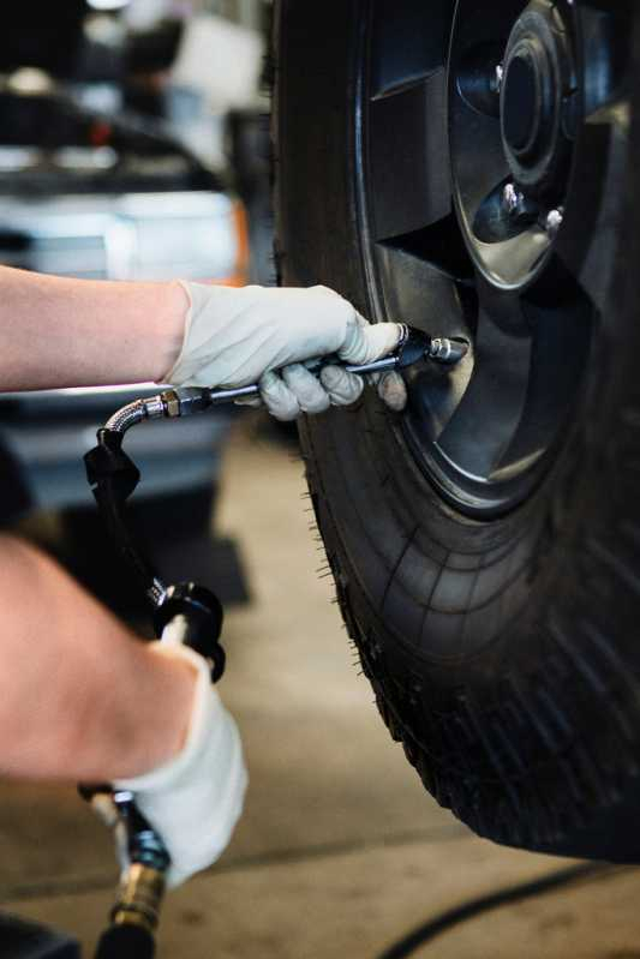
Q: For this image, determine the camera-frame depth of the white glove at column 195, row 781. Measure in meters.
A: around 1.213 meters
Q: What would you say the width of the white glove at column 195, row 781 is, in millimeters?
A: around 82 millimeters
